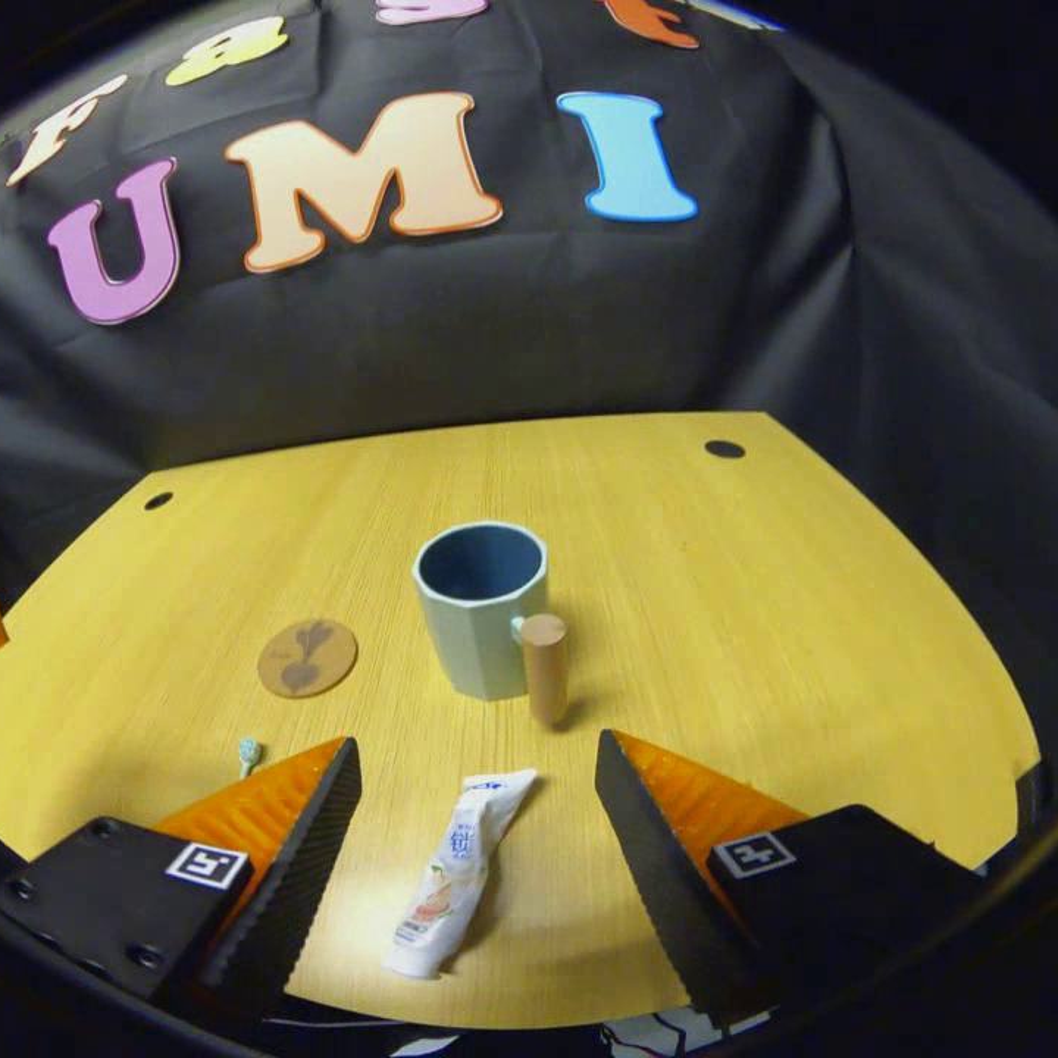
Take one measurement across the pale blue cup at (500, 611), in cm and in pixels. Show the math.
True span ≈ 6.5 cm
Edges: (423, 611), (544, 611)
Span in the image = 544 - 423 = 121 px
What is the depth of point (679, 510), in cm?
43.5
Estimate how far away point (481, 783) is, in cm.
22.2
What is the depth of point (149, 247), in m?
0.435
